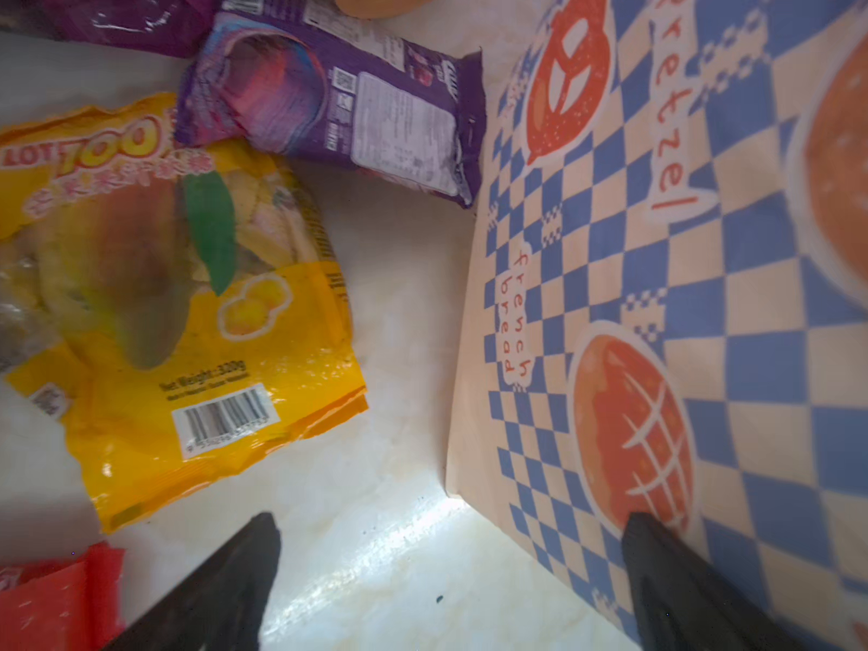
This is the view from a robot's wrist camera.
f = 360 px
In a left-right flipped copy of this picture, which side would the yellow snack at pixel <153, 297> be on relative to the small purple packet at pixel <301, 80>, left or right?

right

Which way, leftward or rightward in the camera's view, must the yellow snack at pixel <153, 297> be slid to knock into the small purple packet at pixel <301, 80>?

rightward

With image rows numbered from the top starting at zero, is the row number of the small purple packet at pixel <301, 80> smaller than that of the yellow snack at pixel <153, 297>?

yes

